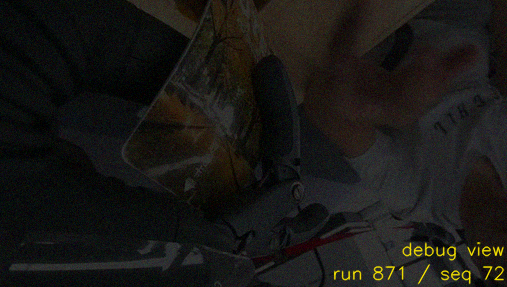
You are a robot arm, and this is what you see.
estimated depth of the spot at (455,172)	659 mm
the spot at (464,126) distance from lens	697 mm
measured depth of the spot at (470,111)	716 mm
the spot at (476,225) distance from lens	600 mm
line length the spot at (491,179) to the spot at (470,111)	179 mm
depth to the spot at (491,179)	634 mm
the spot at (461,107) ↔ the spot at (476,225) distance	292 mm
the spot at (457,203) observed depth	648 mm
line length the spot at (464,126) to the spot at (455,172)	125 mm
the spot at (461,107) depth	720 mm
